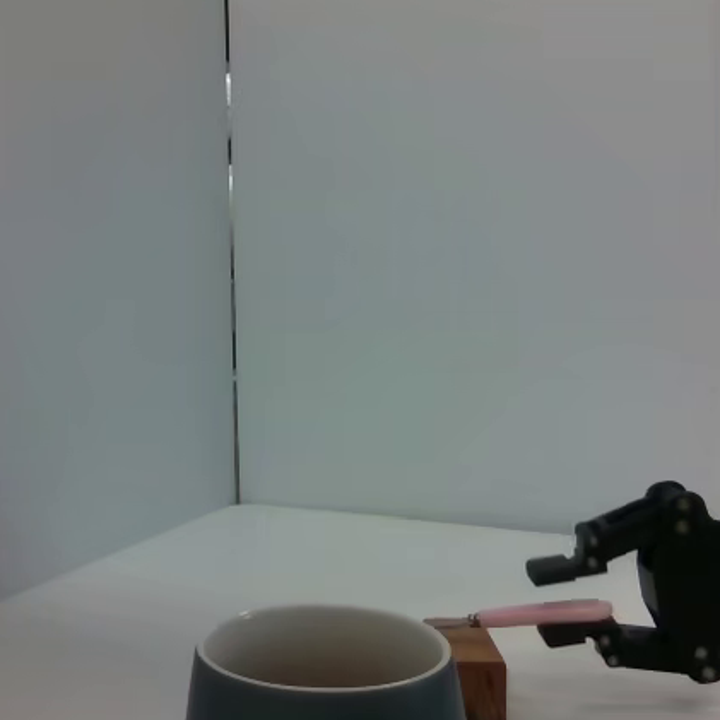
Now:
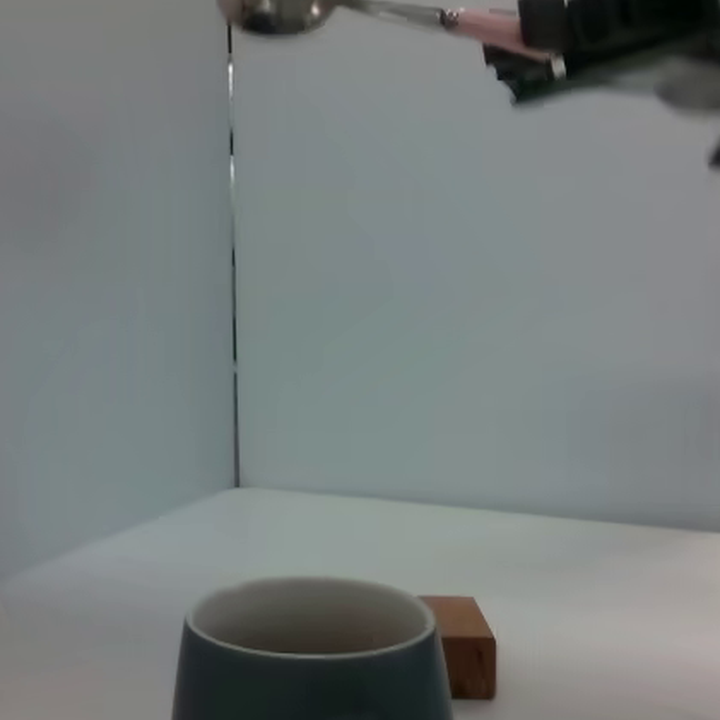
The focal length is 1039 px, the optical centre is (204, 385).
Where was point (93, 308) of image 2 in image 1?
[94, 325]
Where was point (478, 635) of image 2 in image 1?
[487, 660]
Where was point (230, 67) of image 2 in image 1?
[227, 77]
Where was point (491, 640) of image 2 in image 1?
[502, 665]
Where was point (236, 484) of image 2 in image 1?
[237, 500]
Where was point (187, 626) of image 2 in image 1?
[198, 657]
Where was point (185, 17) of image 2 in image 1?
[185, 33]
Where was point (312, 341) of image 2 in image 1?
[313, 356]
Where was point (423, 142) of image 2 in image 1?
[424, 157]
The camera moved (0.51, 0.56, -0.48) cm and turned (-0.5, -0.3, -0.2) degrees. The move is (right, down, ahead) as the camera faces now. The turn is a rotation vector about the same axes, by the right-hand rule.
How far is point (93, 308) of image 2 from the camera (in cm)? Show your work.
Same point in image 1: (94, 325)
Lens distortion: small
Corrected for the turn = (94, 325) rotated by (0.5, 0.3, 0.2) degrees = (100, 316)
Parallax in y = 316 - 308 = 8 px, too small to triangulate
Depth by eye ≈ 75.8 cm
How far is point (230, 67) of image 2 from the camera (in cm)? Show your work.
Same point in image 1: (227, 77)
Lens distortion: small
Corrected for the turn = (227, 77) rotated by (0.5, 0.3, 0.2) degrees = (234, 67)
Parallax in x = 234 - 230 = 4 px, too small to triangulate
Depth by eye ≈ 90.7 cm
